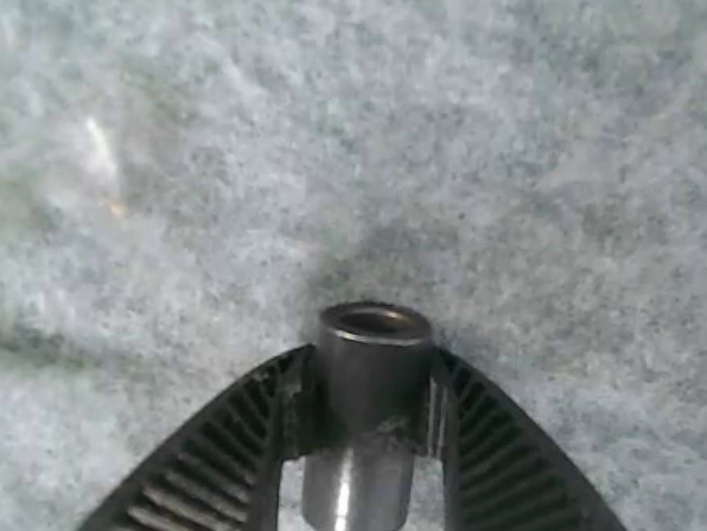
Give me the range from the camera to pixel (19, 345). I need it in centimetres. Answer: It's 12.6 cm away.
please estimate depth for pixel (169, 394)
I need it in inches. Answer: The depth is 5.0 in.
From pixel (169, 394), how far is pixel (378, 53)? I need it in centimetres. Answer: Estimated: 6.7 cm.
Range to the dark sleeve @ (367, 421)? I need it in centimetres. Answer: 10.9 cm, roughly.
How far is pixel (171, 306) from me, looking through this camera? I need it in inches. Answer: Looks like 4.8 in.
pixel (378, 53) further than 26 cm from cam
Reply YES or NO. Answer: NO.
